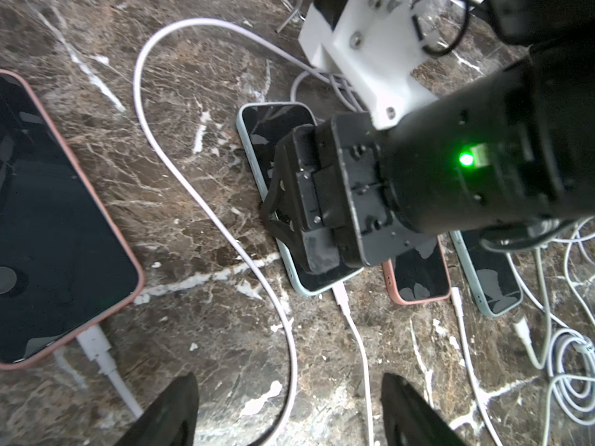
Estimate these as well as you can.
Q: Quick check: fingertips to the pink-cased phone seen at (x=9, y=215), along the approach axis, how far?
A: roughly 0.071 m
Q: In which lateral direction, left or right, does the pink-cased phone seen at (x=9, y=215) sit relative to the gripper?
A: left
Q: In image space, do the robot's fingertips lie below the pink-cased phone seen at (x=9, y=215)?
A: yes
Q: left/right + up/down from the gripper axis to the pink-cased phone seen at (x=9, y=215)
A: left 0.148 m; up 0.030 m
